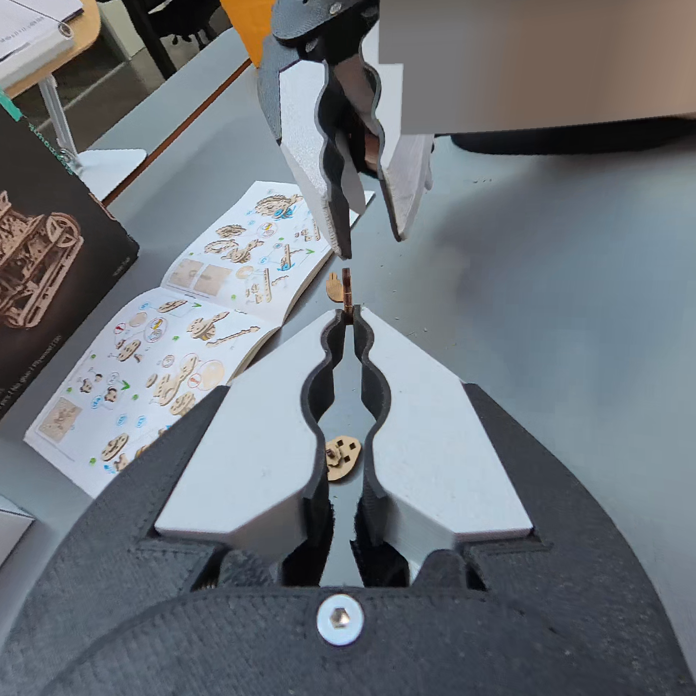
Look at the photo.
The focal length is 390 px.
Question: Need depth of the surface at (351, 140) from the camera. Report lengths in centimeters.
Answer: 21.6 centimeters

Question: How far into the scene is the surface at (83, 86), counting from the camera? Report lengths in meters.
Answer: 3.924 meters

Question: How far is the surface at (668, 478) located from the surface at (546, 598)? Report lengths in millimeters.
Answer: 161 millimeters

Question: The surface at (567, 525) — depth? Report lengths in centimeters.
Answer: 6.5 centimeters

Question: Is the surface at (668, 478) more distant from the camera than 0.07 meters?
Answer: Yes

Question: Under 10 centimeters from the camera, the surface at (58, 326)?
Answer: No

